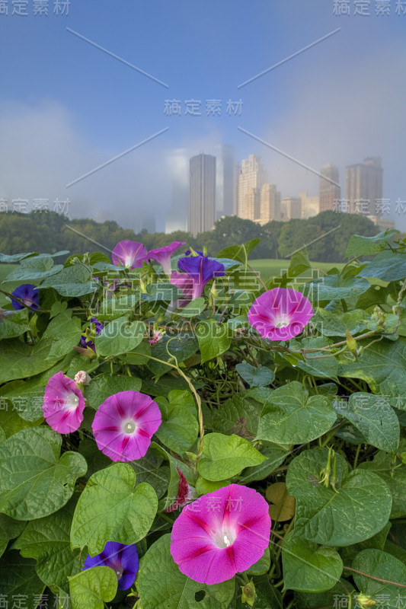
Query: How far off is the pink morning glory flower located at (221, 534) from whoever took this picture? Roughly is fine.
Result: Depth: 37 centimetres.
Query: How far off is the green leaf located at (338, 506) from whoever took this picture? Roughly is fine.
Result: Depth: 38 centimetres.
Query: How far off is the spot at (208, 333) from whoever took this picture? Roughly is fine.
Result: Depth: 45 centimetres.
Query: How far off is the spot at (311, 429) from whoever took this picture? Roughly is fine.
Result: Depth: 38 centimetres.
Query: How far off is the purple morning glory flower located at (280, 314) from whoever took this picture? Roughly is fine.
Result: Depth: 46 centimetres.
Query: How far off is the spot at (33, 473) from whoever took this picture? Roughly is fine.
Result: Depth: 44 centimetres.
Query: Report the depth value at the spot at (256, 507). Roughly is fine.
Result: Estimated at 36 centimetres.
